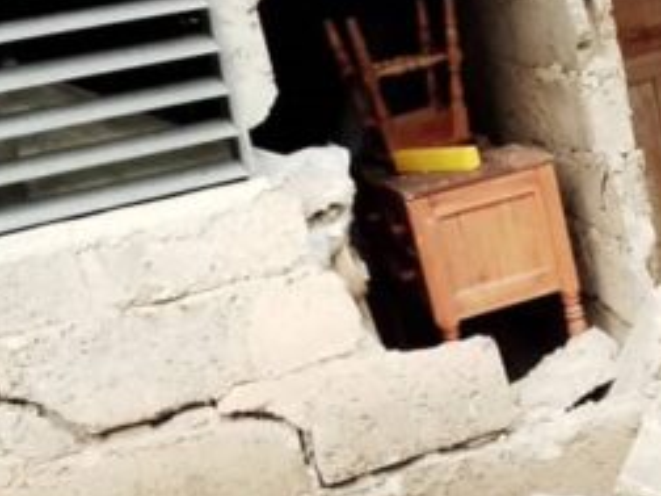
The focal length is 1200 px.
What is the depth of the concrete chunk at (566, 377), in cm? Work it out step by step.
Edges: (520, 410), (617, 342)
Physical size ≈ 33.2 cm
Size in pixels = √((617 − 520)² + (410 − 342)²) = 118 px
Distance from the camera = focal length × physical size / size in pixels = 1200 × 33.2 / 118 = 337.6 cm
